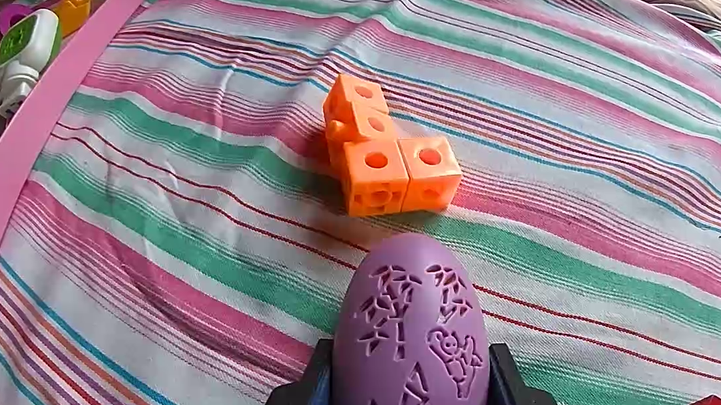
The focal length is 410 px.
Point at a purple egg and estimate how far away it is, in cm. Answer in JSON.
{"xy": [411, 367], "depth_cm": 9.7}
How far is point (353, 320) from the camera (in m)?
0.106
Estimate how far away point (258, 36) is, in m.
0.208
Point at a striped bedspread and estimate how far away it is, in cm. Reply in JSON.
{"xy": [659, 223], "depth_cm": 16.1}
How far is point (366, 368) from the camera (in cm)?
9.8
